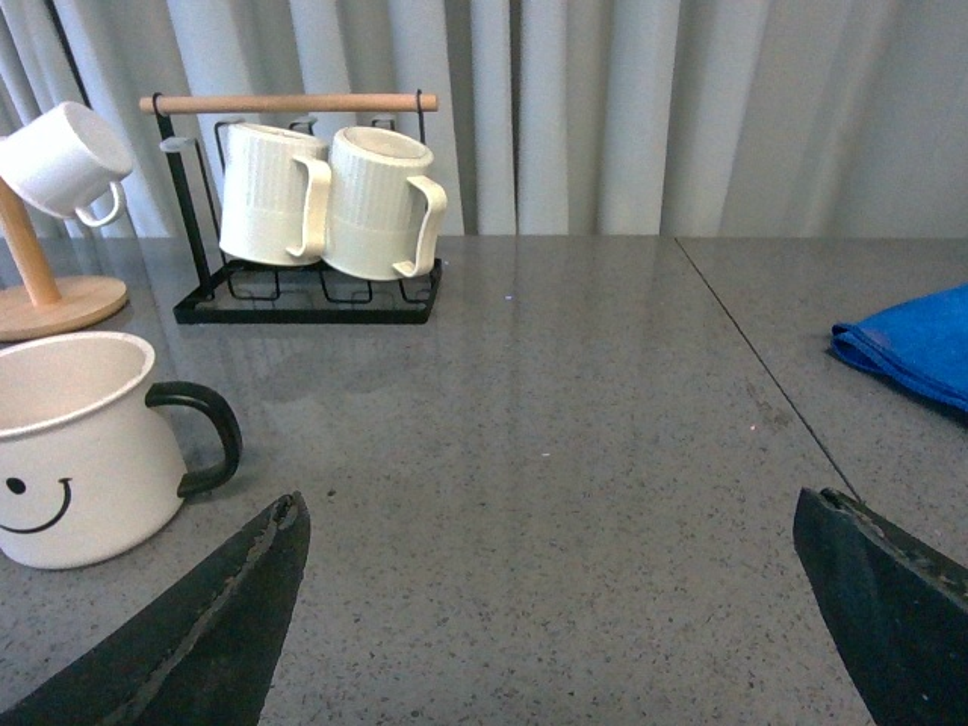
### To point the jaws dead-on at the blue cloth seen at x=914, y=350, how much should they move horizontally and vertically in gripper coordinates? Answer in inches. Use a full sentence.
To center the blue cloth seen at x=914, y=350 on the tool axis, the gripper moves 11.8 inches right and 5.2 inches down.

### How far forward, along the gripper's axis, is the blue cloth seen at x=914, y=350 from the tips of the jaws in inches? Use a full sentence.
The blue cloth seen at x=914, y=350 lies ahead of the gripper tips, along the gripper axis, by 12.0 inches.

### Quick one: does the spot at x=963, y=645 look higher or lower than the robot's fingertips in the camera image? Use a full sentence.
The spot at x=963, y=645 is lower in the camera image.

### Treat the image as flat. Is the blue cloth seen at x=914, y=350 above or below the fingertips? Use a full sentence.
In the image, the blue cloth seen at x=914, y=350 is above the fingertips.

